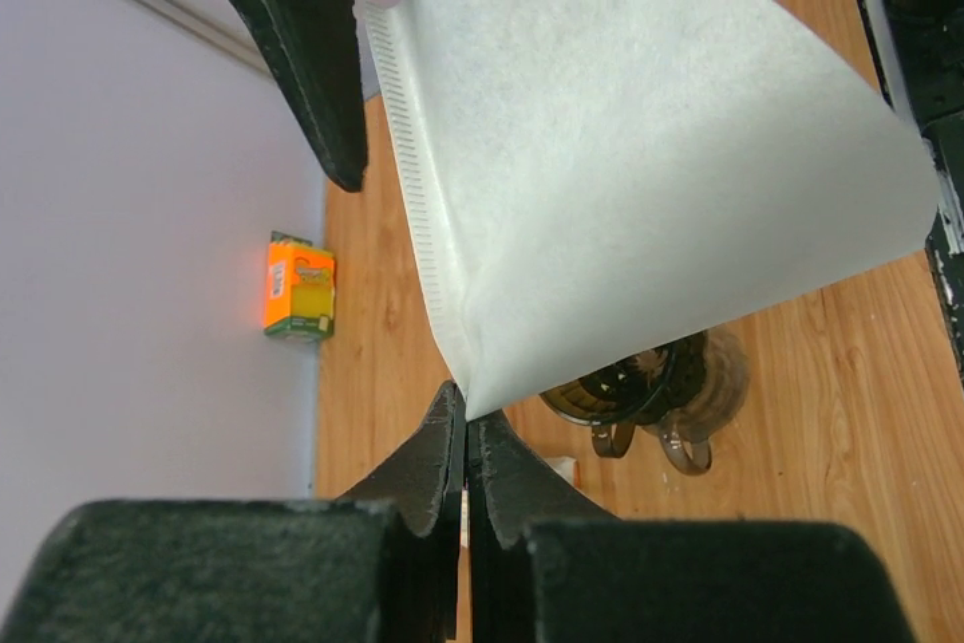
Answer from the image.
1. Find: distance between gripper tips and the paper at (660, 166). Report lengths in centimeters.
8 centimeters
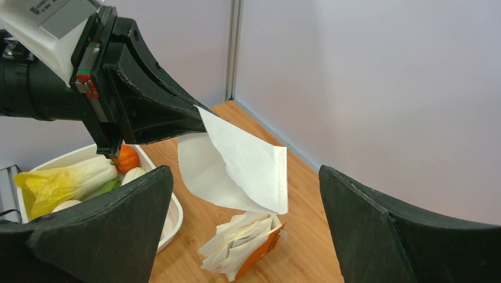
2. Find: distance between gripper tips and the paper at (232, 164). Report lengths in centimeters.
5 centimeters
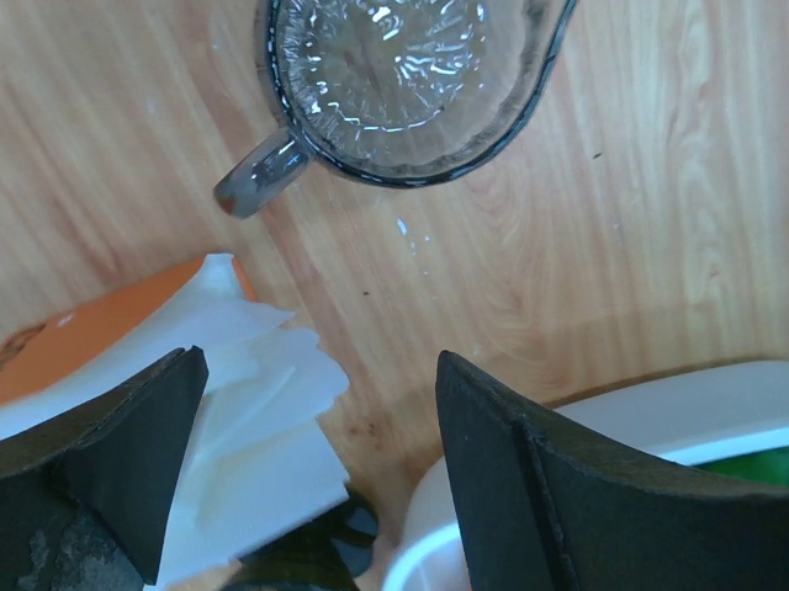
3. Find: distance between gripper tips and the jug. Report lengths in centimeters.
14 centimeters
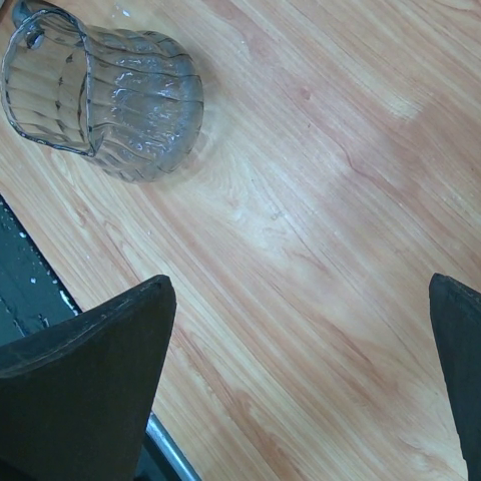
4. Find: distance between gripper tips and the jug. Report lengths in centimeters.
18 centimeters
